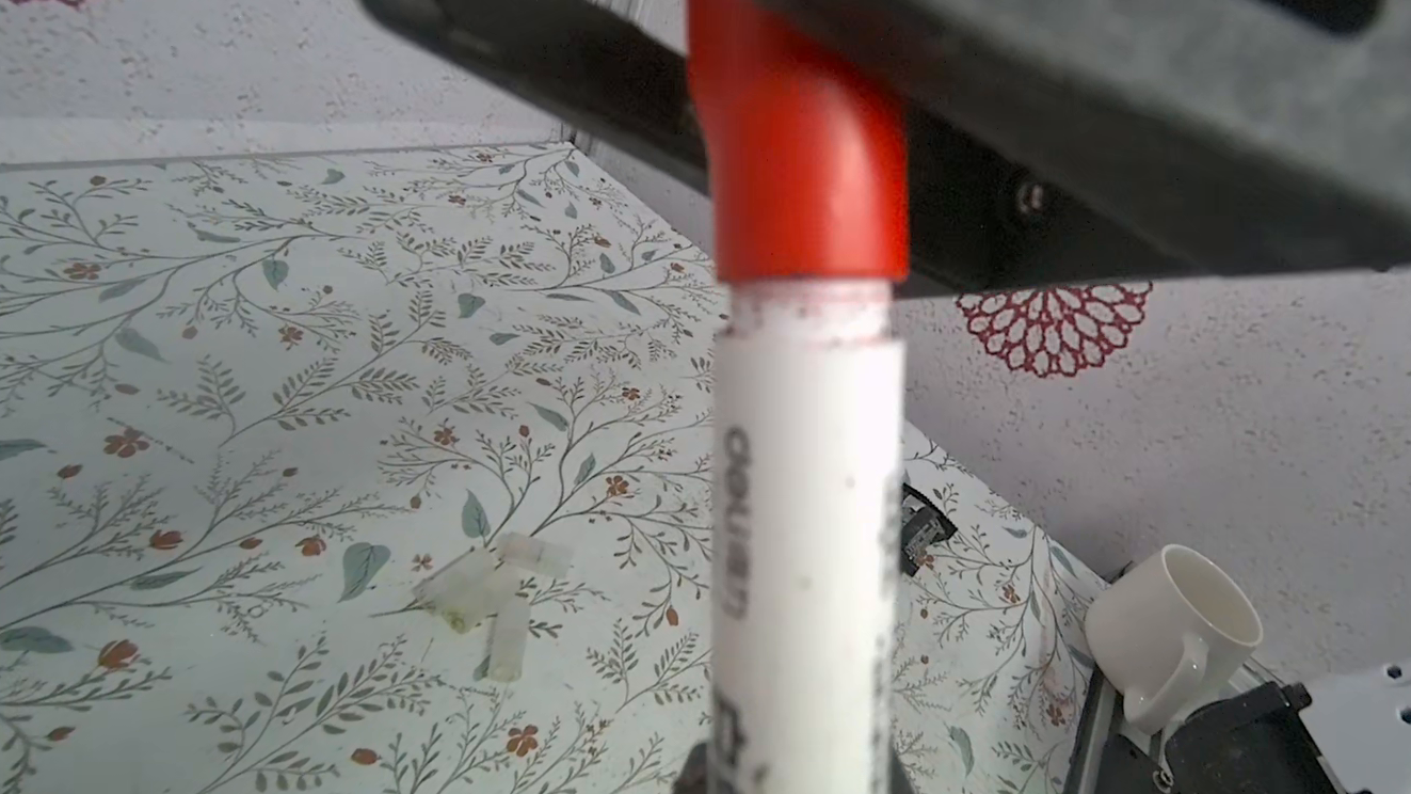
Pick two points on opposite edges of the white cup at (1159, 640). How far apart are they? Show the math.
Real span ~ 11.5 cm
Endpoints: (1105, 674), (1241, 589)
Span in the image = sqrt((1241 - 1105)**2 + (674 - 589)**2) = 160 px
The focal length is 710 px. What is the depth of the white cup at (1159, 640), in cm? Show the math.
Distance = focal length * real span / span in the image = 710 * 11.5 / 160 = 51.0 cm
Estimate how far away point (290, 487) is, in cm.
37.0
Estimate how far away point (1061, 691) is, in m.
0.50
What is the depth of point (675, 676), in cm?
38.6
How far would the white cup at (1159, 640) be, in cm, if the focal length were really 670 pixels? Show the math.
Distance = focal length * real span / span in the image = 670 * 11.5 / 160 = 48.2 cm
